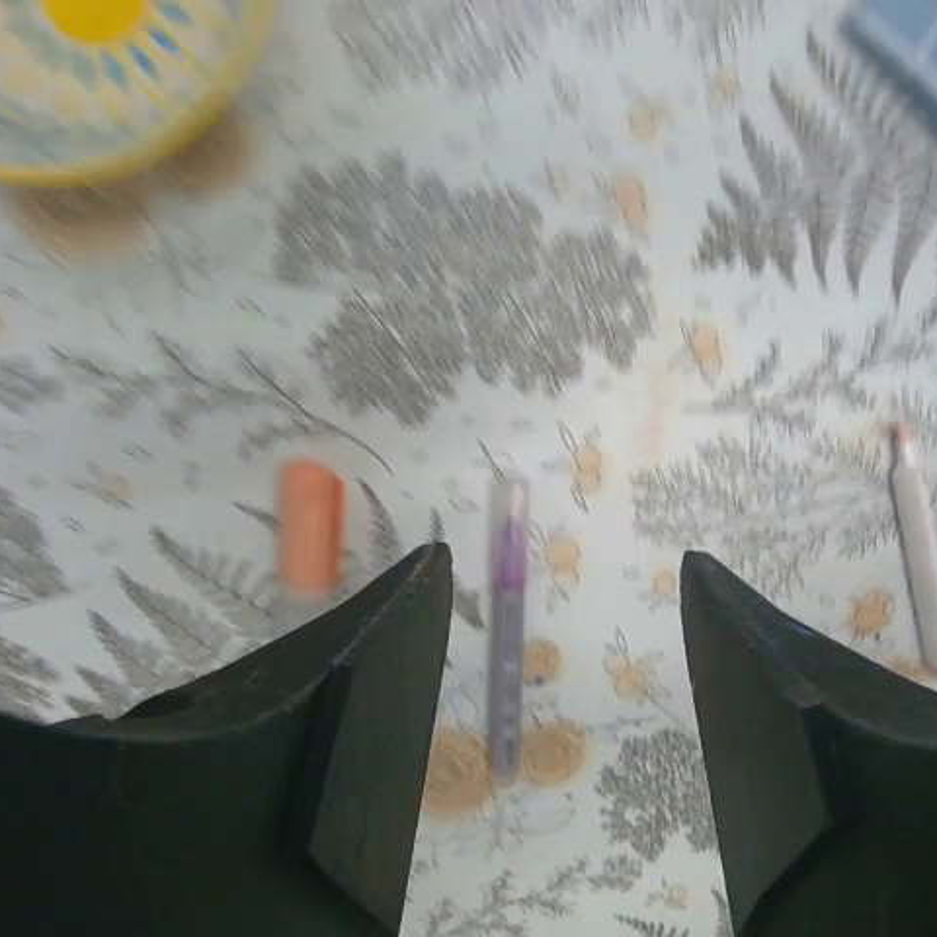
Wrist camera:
Operator: If the orange cap at (309, 498) were stacked directly on top of the purple-grey pen at (510, 541), which way would the orange cap at (309, 498) have to shift sideways in the image: right or left?
Robot: right
Operator: Someone named the side of the short white pen at (918, 528) that the orange cap at (309, 498) is on and got it right. Which side did they name, left or right?
Robot: left
Operator: If the short white pen at (918, 528) tows the purple-grey pen at (510, 541) behind it, which way is the pair heading in the image, right or left?
Robot: right
